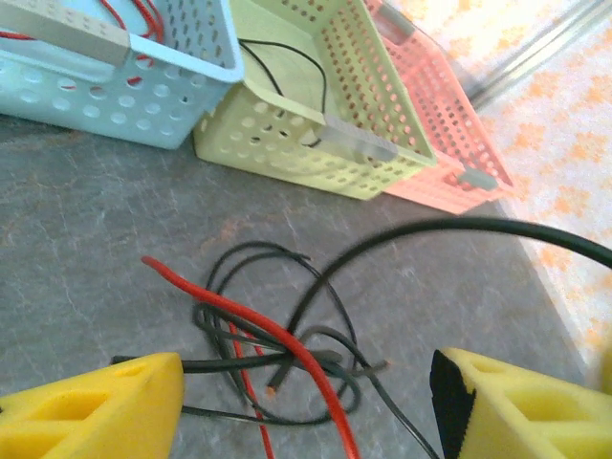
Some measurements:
the perforated blue plastic basket at x=137, y=100 forward distance from tips along the gripper's pointing direction: 15 cm
jaw alignment to the perforated blue plastic basket at x=137, y=100: 10 cm to the left, 5 cm up
the green basket at x=373, y=143 range from camera: 28 cm
tool tip to the pink basket at x=469, y=177: 37 cm
left/right shift for the green basket at x=373, y=143: 5 cm to the right
